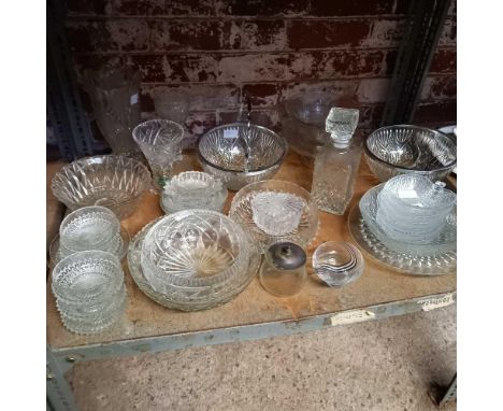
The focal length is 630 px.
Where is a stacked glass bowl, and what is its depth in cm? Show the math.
Position in the image: (196, 259)
Edges: (130, 261), (256, 258)
Size in the image = sqrt((256 - 130)^2 + (261 - 258)^2) = 126 px
Actual size: about 24.2 cm
Depth = focal length * actual size / size in the image = 630 * 24.2 / 126 = 121.0 cm
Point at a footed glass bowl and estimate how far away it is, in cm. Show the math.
Position in the image: (102, 184)
Edges: (52, 184), (151, 184)
Size in the image = 151 - 52 = 99 px
Actual size: about 21.6 cm
Depth = focal length * actual size / size in the image = 630 * 21.6 / 99 = 137.5 cm
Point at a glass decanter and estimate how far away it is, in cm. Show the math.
Position in the image: (336, 163)
Edges: (329, 212), (345, 109)
Size in the image = sqrt((345 - 329)^2 + (212 - 109)^2) = 104 px
Actual size: about 21.8 cm
Depth = focal length * actual size / size in the image = 630 * 21.8 / 104 = 132.1 cm
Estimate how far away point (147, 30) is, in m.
1.35
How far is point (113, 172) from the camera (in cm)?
140.1
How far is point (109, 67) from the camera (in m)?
1.36
